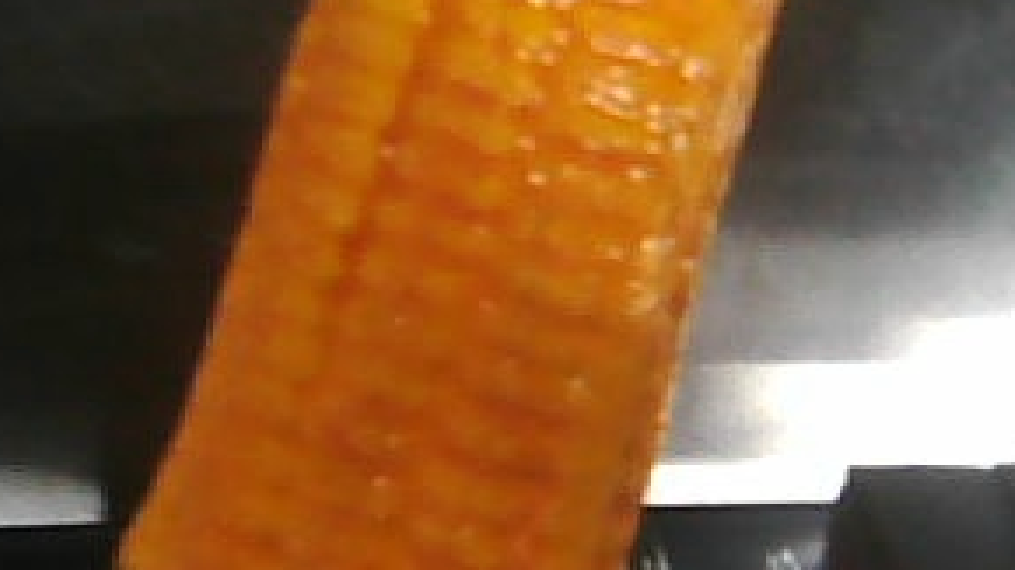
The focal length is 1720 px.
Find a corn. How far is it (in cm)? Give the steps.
Location: (372, 561)
Edges: (293, 59), (718, 201)
Span in the image = sqrt((718 - 293)^2 + (201 - 59)^2) = 448 px
True span ≈ 3.5 cm
Distance = focal length * true span / span in the image = 1720 * 3.5 / 448 = 13.4 cm
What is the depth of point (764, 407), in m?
0.17
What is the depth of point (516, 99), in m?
0.13
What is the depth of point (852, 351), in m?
0.17
